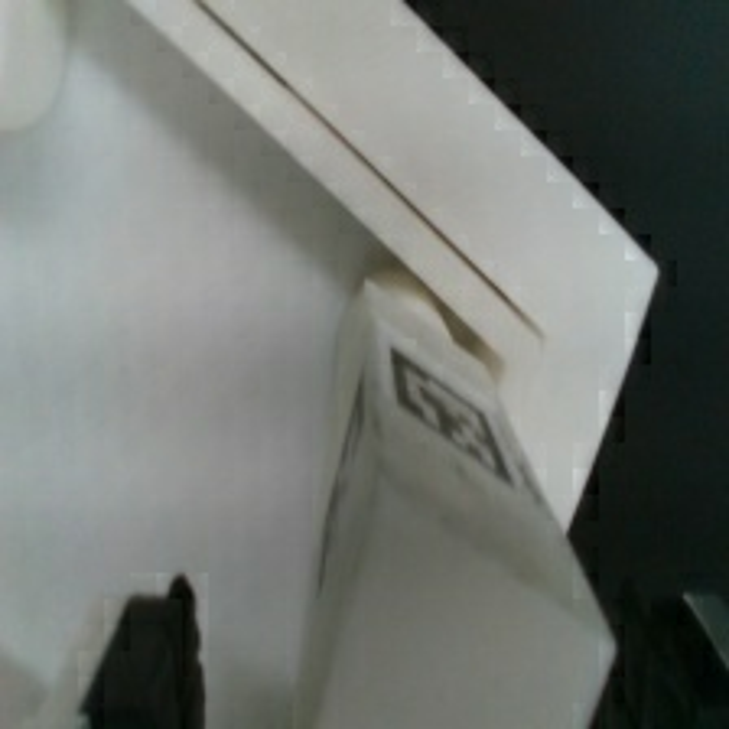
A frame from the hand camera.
What's the camera's distance to the spot at pixel 330,229, in cm? Digits only.
14.1

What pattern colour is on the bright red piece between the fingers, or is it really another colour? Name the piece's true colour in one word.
White

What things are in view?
White tagged piece, white surface with raised edge, dark gripper tips

what is distance of the spot at pixel 369,626 to the camera
(in cm) Digits only.
6.0

Tell me the distance from the viewpoint to the point at 440,489. (in cm) Digits only.
5.9

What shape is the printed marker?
The printed marker is square.

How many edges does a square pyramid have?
Eight edges

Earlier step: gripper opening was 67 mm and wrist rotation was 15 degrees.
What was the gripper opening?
The gripper opening was 67 mm.

Is the spot at pixel 138,170 less than 6.3 cm from the camera? Write 1 for yes and 0 for no.
0

